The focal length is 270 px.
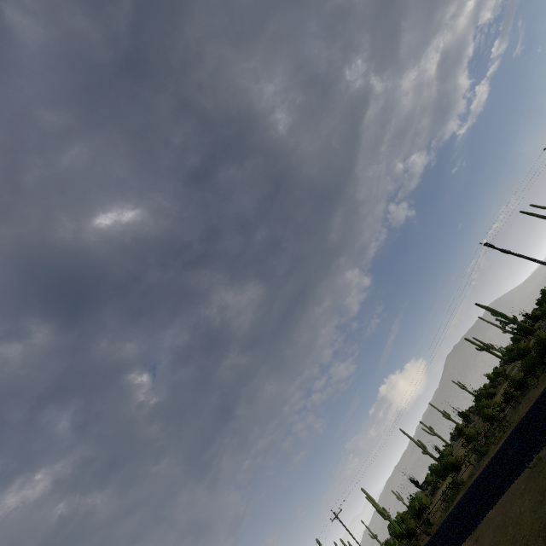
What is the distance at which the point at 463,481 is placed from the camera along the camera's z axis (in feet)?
83.0

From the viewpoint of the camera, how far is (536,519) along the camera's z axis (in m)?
10.4

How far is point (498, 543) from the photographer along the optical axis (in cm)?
1206

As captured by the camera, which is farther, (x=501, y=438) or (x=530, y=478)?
(x=501, y=438)

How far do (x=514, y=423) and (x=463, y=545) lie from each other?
34.9 ft

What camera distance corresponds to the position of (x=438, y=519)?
2677cm

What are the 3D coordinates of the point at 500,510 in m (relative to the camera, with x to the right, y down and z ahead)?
(11.46, 11.97, 13.76)

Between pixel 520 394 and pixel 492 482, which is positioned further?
pixel 520 394

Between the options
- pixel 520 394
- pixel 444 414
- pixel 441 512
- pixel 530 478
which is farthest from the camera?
pixel 444 414

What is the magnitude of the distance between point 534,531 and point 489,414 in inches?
1017

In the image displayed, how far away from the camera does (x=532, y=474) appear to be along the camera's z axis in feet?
41.9

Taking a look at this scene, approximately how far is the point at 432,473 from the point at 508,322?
117 feet

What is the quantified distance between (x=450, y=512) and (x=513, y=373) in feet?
83.7

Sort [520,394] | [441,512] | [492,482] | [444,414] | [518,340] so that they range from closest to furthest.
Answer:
[492,482]
[520,394]
[441,512]
[518,340]
[444,414]

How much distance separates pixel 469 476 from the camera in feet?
82.2

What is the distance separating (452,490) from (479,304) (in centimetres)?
2991

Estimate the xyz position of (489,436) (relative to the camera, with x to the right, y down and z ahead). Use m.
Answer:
(20.41, 15.42, 25.77)

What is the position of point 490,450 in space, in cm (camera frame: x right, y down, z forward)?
(1876, 1524, 2350)

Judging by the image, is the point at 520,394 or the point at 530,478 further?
the point at 520,394

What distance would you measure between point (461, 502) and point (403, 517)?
1586 inches

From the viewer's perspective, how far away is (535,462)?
13234mm

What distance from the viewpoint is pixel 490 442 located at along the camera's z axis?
24.6 meters

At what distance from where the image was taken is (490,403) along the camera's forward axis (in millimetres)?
36688
